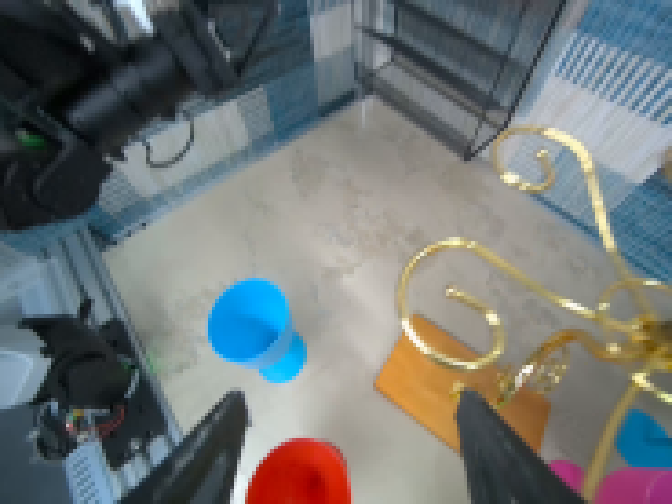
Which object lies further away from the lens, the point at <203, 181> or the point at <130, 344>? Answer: point at <203, 181>
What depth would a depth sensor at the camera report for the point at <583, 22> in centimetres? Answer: 39.6
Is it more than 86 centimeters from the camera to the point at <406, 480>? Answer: No
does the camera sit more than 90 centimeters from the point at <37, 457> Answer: No
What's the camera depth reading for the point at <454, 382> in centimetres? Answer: 39.2
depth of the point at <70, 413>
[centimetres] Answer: 42.2
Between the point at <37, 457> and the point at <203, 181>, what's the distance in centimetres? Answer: 50.8
